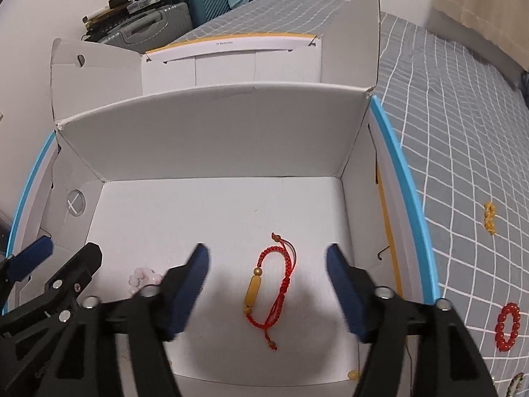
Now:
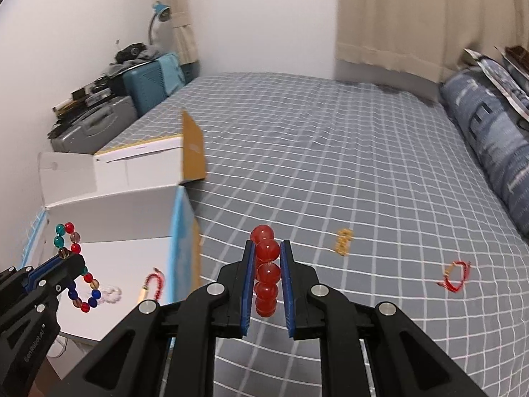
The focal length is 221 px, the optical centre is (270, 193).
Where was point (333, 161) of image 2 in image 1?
[455, 117]
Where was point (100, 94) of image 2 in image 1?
[147, 0]
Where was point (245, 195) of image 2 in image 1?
hidden
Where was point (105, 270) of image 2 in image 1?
[165, 231]
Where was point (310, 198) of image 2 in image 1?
[452, 154]
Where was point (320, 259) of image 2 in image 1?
[478, 235]
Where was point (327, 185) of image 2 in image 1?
[461, 143]
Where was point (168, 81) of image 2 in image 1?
out of view
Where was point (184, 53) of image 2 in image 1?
out of view
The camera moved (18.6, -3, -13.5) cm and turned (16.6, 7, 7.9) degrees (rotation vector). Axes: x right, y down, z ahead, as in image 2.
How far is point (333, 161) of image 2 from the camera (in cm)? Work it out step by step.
Same point in image 1: (455, 117)
Lens distortion: too large to triangulate
Depth by eye ≈ 56.8 cm
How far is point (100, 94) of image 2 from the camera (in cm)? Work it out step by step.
Same point in image 1: (147, 0)
Lens distortion: too large to triangulate
Depth by eye ≈ 74.4 cm
